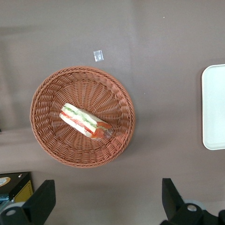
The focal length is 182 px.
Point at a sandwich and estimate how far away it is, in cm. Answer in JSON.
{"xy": [86, 121], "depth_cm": 46.2}
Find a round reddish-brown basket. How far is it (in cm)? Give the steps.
Pixel: (54, 149)
Endpoints: (31, 125), (133, 108)
Size in the image = √((133 − 31)² + (125 − 108)²) = 103 px
True size ≈ 29.3 cm
Depth = focal length × true size ÷ size in the image = 182 × 29.3 ÷ 103 = 51.8 cm
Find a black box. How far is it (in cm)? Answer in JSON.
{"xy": [0, 185], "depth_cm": 51.9}
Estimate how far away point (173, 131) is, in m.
0.575
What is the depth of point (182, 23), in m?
0.517
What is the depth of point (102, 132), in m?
0.543
